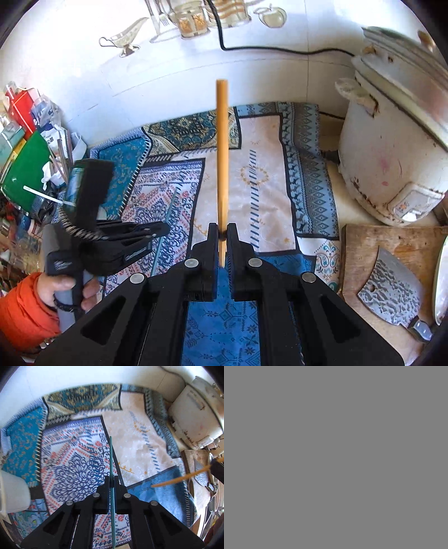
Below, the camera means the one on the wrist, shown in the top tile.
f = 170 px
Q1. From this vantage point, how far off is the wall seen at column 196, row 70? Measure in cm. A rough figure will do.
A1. 29

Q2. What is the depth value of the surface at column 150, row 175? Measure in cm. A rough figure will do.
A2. 38

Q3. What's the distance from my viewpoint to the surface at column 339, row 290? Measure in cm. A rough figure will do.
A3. 16

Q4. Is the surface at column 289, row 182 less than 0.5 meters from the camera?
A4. yes

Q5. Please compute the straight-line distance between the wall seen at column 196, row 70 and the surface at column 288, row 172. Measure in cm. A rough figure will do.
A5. 27

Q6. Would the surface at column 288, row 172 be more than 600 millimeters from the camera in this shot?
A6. no

